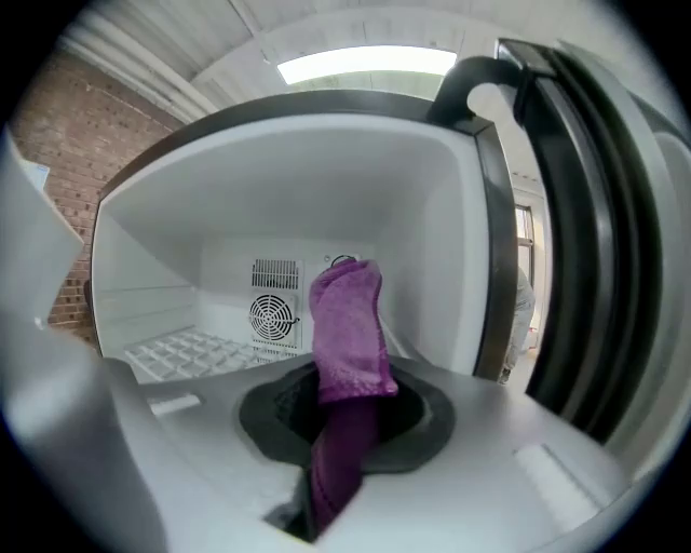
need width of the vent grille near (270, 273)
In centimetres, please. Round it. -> 5 centimeters
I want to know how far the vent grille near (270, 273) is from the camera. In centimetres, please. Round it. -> 28 centimeters
